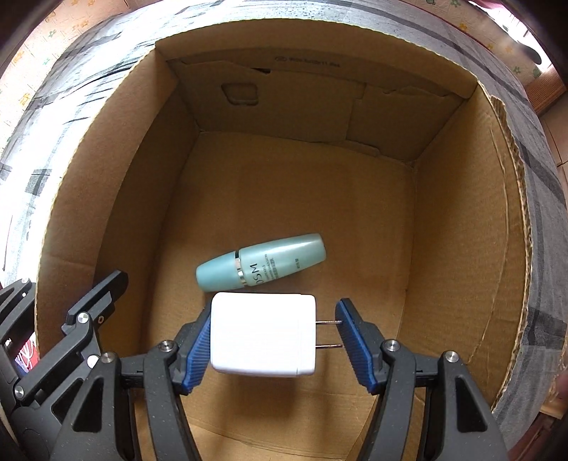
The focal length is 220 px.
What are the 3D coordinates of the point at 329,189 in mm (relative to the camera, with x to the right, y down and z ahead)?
(39, -44, 166)

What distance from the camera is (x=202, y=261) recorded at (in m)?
0.162

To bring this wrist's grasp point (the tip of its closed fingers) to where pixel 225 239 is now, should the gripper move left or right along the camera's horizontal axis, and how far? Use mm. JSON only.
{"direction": "left", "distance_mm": 43}

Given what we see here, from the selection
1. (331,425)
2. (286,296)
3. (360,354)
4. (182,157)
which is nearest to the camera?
(360,354)

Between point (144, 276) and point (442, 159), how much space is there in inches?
9.69

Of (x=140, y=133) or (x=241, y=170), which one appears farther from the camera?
(x=241, y=170)

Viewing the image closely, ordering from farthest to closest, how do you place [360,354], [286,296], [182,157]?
[182,157] > [286,296] > [360,354]

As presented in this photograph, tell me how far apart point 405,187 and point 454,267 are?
9.3 centimetres

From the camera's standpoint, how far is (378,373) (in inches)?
2.54

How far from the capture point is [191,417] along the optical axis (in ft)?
0.459

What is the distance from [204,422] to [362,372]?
161 millimetres

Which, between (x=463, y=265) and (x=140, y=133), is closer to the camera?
(x=463, y=265)

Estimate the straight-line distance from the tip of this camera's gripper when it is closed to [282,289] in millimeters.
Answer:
26

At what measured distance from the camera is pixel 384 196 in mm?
162

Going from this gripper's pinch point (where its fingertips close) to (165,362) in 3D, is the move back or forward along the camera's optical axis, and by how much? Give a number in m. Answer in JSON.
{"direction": "back", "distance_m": 0.064}

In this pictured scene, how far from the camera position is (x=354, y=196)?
0.163 meters

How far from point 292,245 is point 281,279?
0.101 feet

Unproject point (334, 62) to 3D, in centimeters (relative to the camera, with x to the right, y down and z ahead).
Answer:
(3.2, -10.8, 9.1)

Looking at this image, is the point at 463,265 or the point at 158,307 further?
the point at 158,307

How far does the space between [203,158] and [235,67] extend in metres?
0.090

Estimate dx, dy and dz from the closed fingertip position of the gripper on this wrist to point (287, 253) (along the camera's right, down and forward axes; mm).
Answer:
(3, -32, 6)

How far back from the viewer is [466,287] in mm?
80

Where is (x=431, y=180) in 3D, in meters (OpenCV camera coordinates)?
(0.114, -0.050, 0.131)

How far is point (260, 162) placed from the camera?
0.570 ft

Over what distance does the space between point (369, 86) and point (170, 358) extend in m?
0.178

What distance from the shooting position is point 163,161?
14.4 cm

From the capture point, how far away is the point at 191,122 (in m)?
0.162
